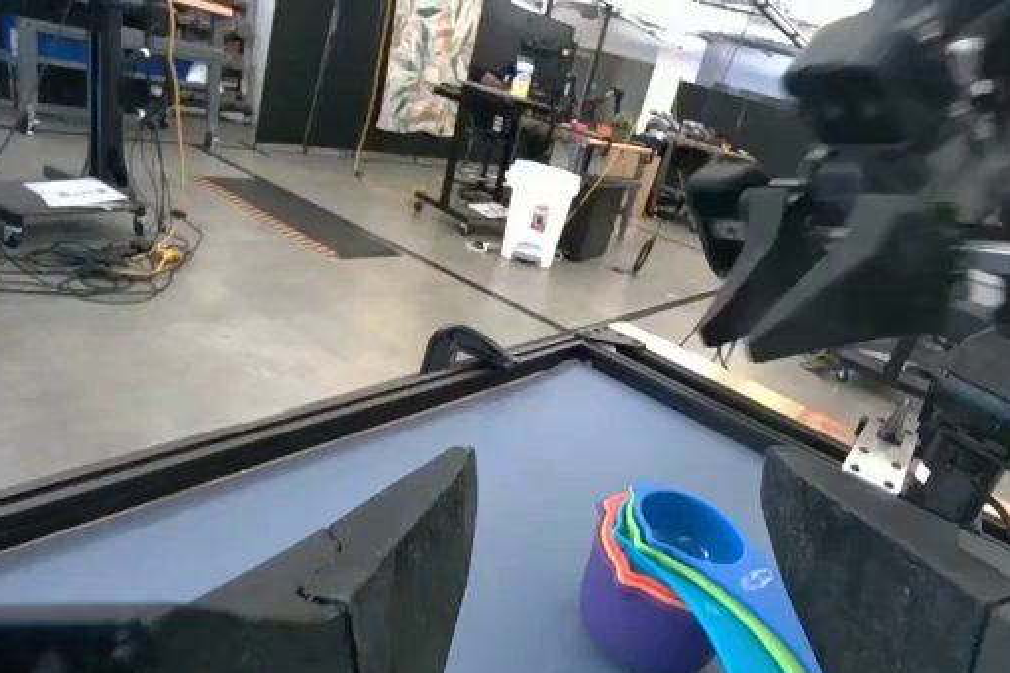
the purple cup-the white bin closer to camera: The purple cup
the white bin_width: 1.2 ft
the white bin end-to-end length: 2.0 ft
